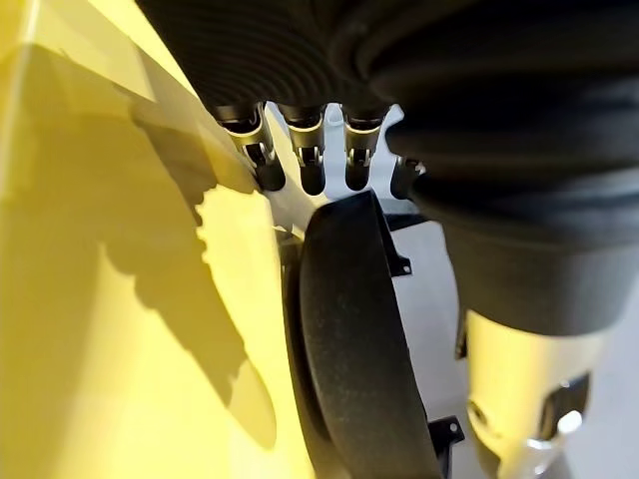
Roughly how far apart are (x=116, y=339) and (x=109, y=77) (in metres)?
0.082

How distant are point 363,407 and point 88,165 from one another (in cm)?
12.6

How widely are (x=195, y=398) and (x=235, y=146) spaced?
0.109 metres

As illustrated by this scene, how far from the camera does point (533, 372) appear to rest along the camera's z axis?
0.235ft

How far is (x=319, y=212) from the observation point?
6.03 inches

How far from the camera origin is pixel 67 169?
0.082 m

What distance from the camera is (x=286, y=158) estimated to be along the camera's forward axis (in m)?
0.258

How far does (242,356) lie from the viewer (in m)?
0.112

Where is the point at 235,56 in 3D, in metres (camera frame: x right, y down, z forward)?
(-0.022, -0.049, 0.076)

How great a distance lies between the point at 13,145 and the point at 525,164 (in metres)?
0.107

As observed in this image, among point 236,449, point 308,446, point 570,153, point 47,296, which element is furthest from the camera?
point 308,446

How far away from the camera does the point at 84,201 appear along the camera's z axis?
83mm

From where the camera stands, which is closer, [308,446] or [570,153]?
[570,153]

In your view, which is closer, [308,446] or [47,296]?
[47,296]

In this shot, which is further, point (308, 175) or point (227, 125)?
point (308, 175)

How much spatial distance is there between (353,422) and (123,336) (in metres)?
0.092

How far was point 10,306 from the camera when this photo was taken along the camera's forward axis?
6.1 centimetres

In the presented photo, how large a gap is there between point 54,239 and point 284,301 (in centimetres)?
9.0

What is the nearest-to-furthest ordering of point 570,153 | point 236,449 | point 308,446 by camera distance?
point 570,153 → point 236,449 → point 308,446

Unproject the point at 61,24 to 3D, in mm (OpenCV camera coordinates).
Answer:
(-71, -63, 83)

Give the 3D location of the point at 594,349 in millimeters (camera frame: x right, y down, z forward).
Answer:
(58, 20, 68)

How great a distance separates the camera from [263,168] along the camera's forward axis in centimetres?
15.6

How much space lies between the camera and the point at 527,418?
7.8 cm
